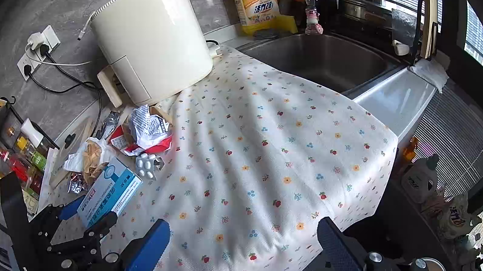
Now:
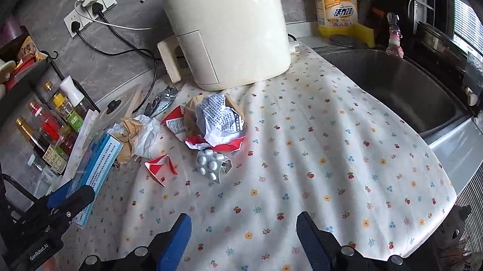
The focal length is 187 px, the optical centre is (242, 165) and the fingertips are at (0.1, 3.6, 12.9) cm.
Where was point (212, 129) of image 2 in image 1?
[141, 134]
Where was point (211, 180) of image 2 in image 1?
[150, 179]
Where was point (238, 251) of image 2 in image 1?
[177, 231]
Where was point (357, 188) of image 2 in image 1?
[272, 152]
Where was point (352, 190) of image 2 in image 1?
[267, 155]
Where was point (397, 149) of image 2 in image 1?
[313, 110]
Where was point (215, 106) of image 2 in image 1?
[141, 115]
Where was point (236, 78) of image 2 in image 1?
[165, 91]
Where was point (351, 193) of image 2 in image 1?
[267, 158]
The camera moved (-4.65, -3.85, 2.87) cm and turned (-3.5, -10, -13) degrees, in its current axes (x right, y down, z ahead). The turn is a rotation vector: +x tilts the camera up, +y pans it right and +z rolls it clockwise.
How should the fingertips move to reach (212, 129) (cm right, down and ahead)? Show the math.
Same point in image 1: (141, 134)
Lens distortion: too large to triangulate
Depth ~ 20.8 cm
Right of the camera ~ -3.5 cm
Down from the camera ~ -4.2 cm
From the fingertips = (right, down, depth) - fingertips = (-3.5, -4.2, 20.8) - (0.1, 3.6, 12.9) = (-3.6, -7.8, 7.9) cm
Is that point where the fingertips would close? no
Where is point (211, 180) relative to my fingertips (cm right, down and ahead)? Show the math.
Same point in image 1: (150, 179)
Lens distortion: small
Without the rotation = (150, 179) rotated by (3.5, 10, 13) degrees = (188, 151)
Parallax in y = 151 - 180 = -29 px
Pixels from centre = 151 - 165 = -14 px
Depth = (focal length * move down - pixels from centre * move ahead) / parallax = (187 * (-3.85) - (-14) * 2.87) / (-29) = (-719.95 - (-40.18)) / (-29) = -679.77 / (-29) = 23.4 cm
Right of the camera = (x - centre x) * depth / focal length = (211 - 242) * 23.4 / 187 = -3.9 cm
Down from the camera = (y - centre y) * depth / focal length = (180 - 165) * 23.4 / 187 = 1.9 cm
From the fingertips = (right, down, depth) - fingertips = (-3.9, 1.9, 23.4) - (0.1, 3.6, 12.9) = (-4.0, -1.7, 10.5) cm
Is that point where the fingertips would close? no
